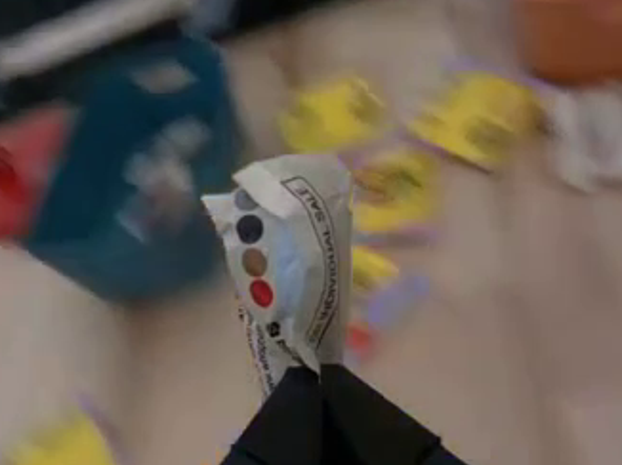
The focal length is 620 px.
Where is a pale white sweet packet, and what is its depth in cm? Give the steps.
Pixel: (285, 284)
Endpoints: (235, 285), (352, 248)
Size in pixels = sqrt((352 - 235)^2 + (285 - 248)^2) = 123 px
True size ≈ 2.2 cm
Distance = focal length * true size / size in pixels = 620 * 2.2 / 123 = 11.1 cm
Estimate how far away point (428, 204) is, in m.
0.405
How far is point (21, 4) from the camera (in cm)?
306.5
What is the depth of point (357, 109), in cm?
48.3
